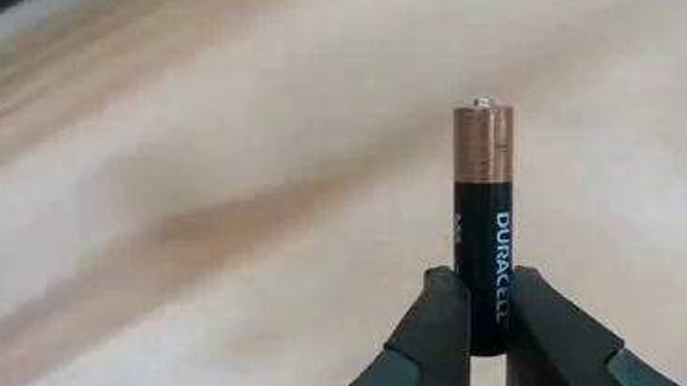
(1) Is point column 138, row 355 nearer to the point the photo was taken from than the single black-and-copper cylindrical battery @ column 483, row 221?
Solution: no
